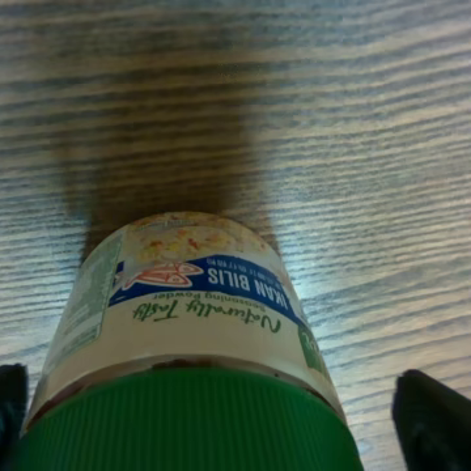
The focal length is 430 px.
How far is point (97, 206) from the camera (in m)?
0.12
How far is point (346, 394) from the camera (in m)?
0.17
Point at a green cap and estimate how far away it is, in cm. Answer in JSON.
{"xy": [174, 419], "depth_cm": 6.1}
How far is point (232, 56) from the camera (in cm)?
10.5
